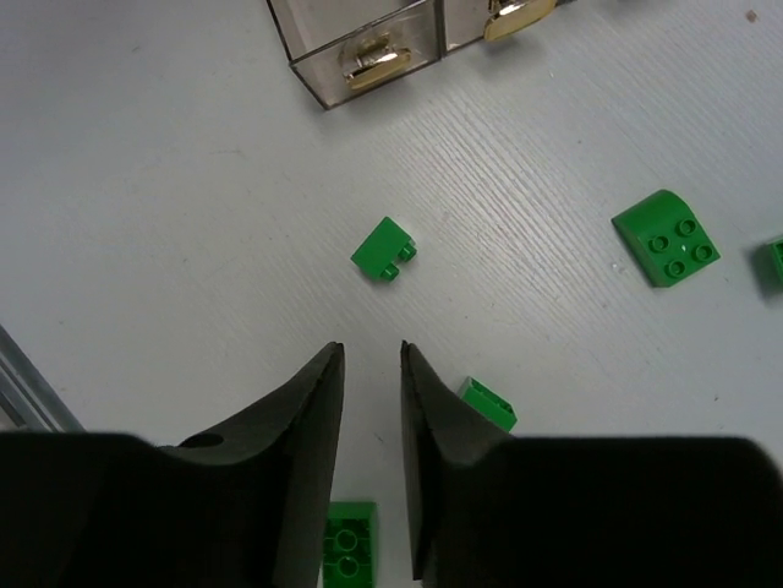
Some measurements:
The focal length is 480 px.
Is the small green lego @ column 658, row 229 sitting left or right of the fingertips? I'd say right.
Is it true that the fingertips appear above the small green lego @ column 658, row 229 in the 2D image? No.
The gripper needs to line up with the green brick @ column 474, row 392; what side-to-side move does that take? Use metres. It comes to 0.051 m to the right.
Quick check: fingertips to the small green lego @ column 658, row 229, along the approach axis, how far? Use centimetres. I'd say 11.4 cm.
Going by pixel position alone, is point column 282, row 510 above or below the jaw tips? Point column 282, row 510 appears below the jaw tips in the picture.
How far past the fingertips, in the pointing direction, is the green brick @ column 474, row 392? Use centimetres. That'd be 4.7 cm.
